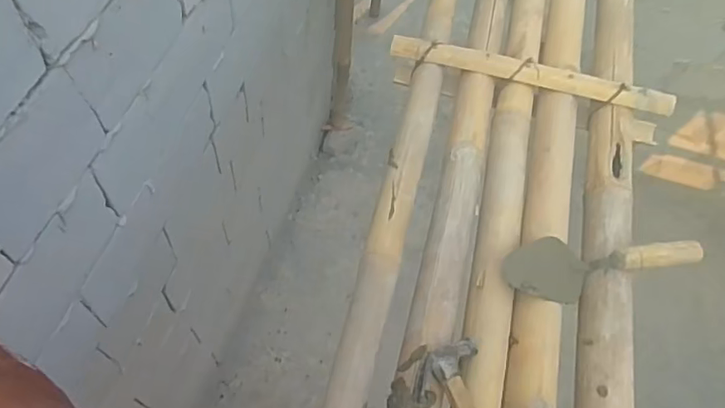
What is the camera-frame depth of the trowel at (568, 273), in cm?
70.2
